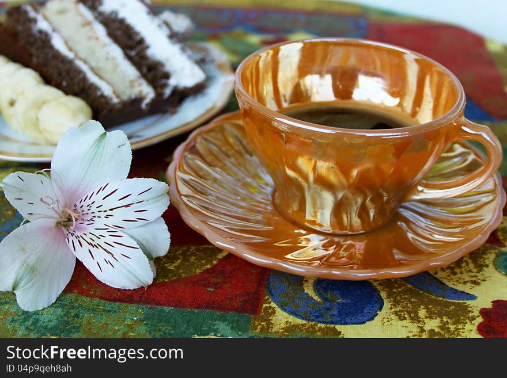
Prompt: Please tell me the depth of the orange glass saucer seen at column 291, row 248 as seen from the camera. Round it.
Response: I'd say 35cm.

Prompt: Quick check: how far is the orange glass cup seen at column 352, row 155 from the spot at column 230, row 185? Round it.
Response: Looks like 7cm.

Prompt: What's the depth of the cup handle seen at column 469, row 179 in this frame? Round it.
Response: Around 37cm.

Prompt: I'm wondering how far the orange glass saucer seen at column 291, row 248 is from the cup handle seen at column 469, row 179. Round it.
Response: They're about 8cm apart.

Prompt: Find the distance between the spot at column 247, row 180 and the camera. Round it.
Response: Estimated at 40cm.

Prompt: Which has the lower depth value, the spot at column 230, row 185 or the orange glass cup seen at column 352, row 155?
Response: The orange glass cup seen at column 352, row 155 is the nearer one.

Prompt: How much distance lies between the spot at column 103, row 36 and the spot at column 247, row 180, point to point? Round it.
Response: Straight line: 17cm.

Prompt: What's nearer the camera in this picture, the spot at column 103, row 36 or the spot at column 82, row 204?
Response: The spot at column 82, row 204 is nearer the lens.

